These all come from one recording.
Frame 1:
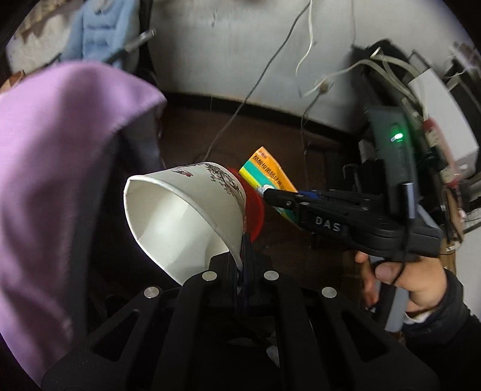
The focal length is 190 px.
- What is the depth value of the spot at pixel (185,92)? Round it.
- 0.89 m
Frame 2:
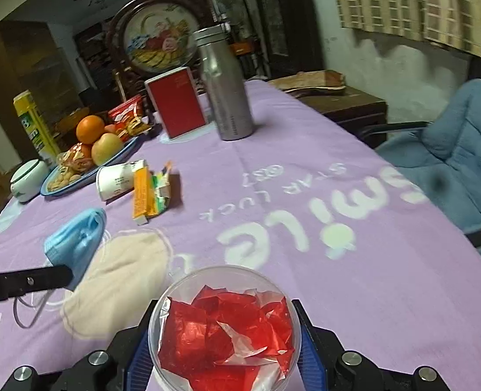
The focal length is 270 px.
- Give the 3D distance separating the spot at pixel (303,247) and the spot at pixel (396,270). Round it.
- 0.09 m
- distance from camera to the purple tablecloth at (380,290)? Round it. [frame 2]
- 0.18 m
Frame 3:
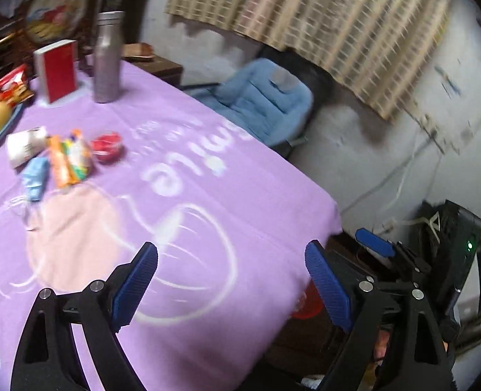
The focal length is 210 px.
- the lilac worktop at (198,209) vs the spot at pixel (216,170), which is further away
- the spot at pixel (216,170)
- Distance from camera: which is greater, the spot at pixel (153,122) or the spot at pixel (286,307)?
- the spot at pixel (153,122)
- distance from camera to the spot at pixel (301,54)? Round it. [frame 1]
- 0.62 m
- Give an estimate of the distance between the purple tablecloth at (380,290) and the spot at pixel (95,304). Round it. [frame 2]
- 0.28 m
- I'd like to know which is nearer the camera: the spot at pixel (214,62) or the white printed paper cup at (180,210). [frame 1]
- the white printed paper cup at (180,210)
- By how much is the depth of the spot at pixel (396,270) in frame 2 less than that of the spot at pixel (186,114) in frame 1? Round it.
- 0.79 m
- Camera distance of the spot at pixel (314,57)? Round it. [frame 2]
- 1.58 m
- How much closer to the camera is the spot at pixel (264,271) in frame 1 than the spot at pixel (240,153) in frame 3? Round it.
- 0.27 m
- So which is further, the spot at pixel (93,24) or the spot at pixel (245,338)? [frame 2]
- the spot at pixel (93,24)
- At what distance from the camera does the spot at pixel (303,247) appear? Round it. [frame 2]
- 0.24 m
